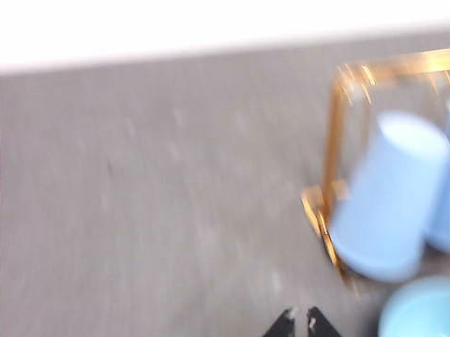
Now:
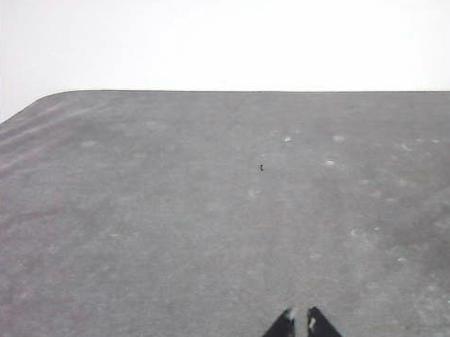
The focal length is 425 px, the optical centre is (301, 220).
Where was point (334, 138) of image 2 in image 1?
[176, 120]
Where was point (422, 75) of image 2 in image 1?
[251, 29]
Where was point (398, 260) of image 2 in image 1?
[236, 247]
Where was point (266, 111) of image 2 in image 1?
[104, 92]
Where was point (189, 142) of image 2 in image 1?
[30, 148]
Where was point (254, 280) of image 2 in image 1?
[121, 292]
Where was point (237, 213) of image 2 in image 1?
[95, 227]
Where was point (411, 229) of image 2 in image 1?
[245, 214]
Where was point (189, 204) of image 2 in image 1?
[47, 225]
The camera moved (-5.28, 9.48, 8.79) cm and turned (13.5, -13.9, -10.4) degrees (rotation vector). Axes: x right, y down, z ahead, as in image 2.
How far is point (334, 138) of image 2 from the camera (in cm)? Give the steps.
Match in image 1: (176, 120)
Lens distortion: small
Corrected for the turn = (176, 120) rotated by (-13.5, 13.9, 10.4) degrees = (294, 213)
Parallax in y = 213 − 138 = 75 px
Pixels from centre = 213 − 220 = -7 px
Depth = (focal length × move down − pixels from centre × move ahead) / parallax = (425 × 9.48 − (-7) × 8.79) / 75 = (4029 − (-61.53)) / 75 = 4090.53 / 75 = 54.5 cm
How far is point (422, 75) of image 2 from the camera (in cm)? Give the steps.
Match in image 1: (251, 29)
Lens distortion: small
Corrected for the turn = (251, 29) rotated by (-13.5, 13.9, 10.4) degrees = (379, 142)
Parallax in y = 142 − 75 = 67 px
Pixels from centre = 142 − 220 = -78 px
Depth = (focal length × move down − pixels from centre × move ahead) / parallax = (425 × 9.48 − (-78) × 8.79) / 67 = (4029 − (-685.62)) / 67 = 4714.62 / 67 = 70.4 cm
